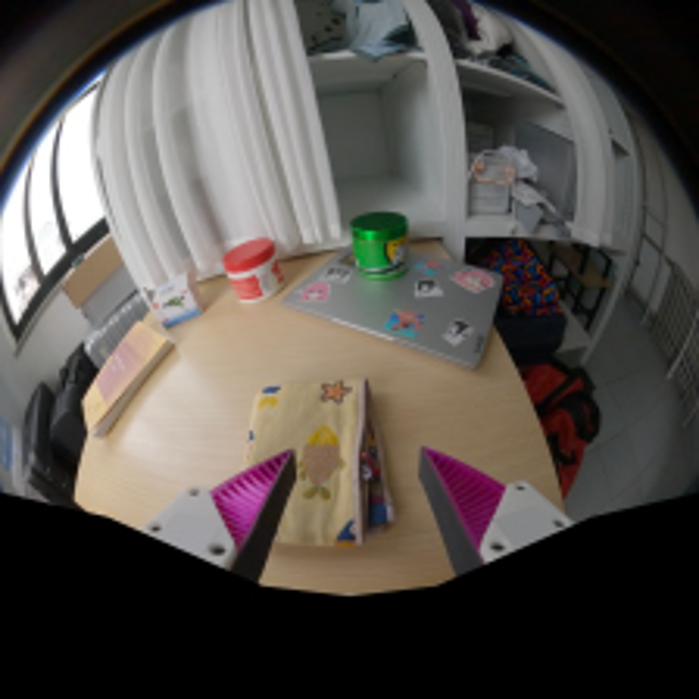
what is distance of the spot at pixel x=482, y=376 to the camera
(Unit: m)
0.294 m.
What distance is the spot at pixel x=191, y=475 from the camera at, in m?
0.252 m.
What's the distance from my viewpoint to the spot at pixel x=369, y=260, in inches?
16.0 in.
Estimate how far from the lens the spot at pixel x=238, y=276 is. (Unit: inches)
16.6 in.
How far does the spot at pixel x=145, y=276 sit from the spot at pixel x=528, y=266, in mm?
1025 mm.
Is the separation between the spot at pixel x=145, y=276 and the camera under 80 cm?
Yep.
